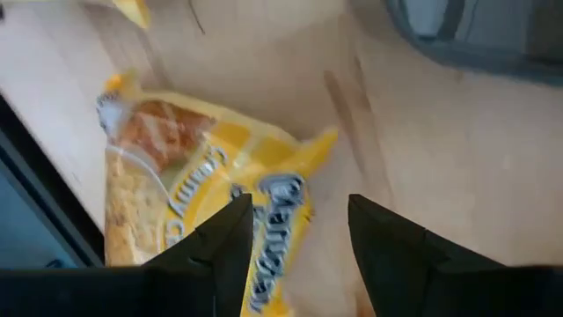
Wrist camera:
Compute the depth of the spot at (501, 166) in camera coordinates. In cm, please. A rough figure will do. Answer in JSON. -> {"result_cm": 16}
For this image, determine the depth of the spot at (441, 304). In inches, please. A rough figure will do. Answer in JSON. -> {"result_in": 2}
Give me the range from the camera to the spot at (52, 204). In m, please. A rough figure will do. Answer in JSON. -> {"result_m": 0.18}
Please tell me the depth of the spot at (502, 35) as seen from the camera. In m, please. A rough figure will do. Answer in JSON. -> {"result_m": 0.13}
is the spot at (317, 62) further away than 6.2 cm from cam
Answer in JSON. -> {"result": true}
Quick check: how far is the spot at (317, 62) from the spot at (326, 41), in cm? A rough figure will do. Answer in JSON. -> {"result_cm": 1}
